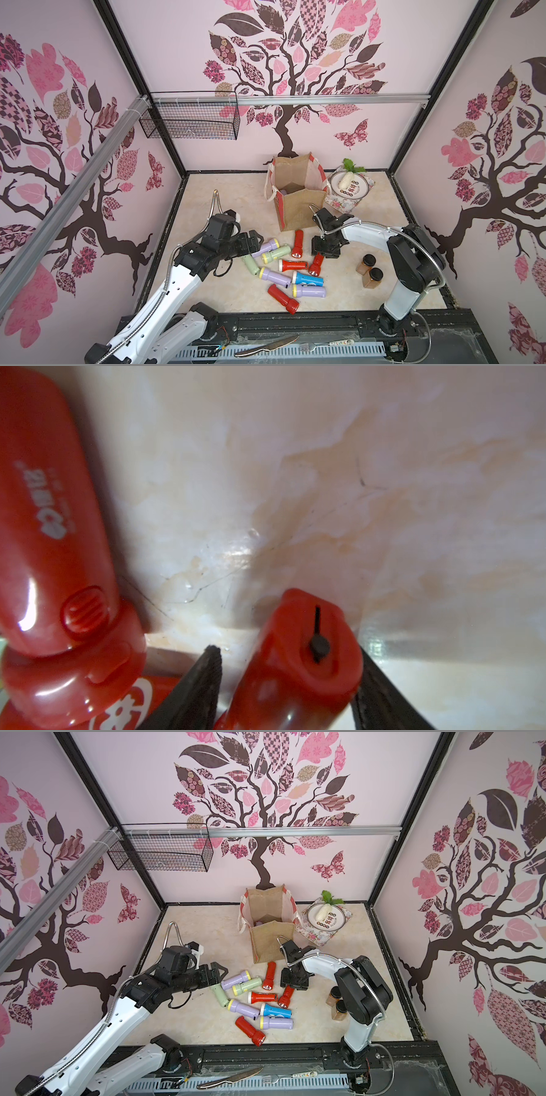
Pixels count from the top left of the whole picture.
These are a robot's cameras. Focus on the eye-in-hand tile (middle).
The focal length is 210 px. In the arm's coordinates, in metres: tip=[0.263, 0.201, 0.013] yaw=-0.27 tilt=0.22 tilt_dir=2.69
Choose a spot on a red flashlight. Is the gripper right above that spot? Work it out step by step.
Red flashlight: at (308, 680)
Where the gripper would land: (287, 642)
Offset right in the picture: about 0.012 m
Offset up in the picture: about 0.030 m (measured in the arm's xy plane; from this camera angle, the point appears below the landing spot)
Picture right, in the arm's axes = (cos(yaw), sin(yaw)) = (cos(-0.27), sin(-0.27)) = (0.964, -0.267)
Picture up, in the arm's axes = (-sin(yaw), cos(yaw)) = (0.267, 0.964)
Move = offset right * picture right + offset up * picture up = 0.012 * (0.964, -0.267) + 0.030 * (0.267, 0.964) = (0.020, 0.026) m
Goal = tip + move = (0.263, 0.201) + (0.020, 0.026) = (0.283, 0.227) m
Length of the move = sqrt(0.020^2 + 0.026^2) = 0.033 m
Lined up (within 0.02 m)? 0.033 >= 0.02, so no
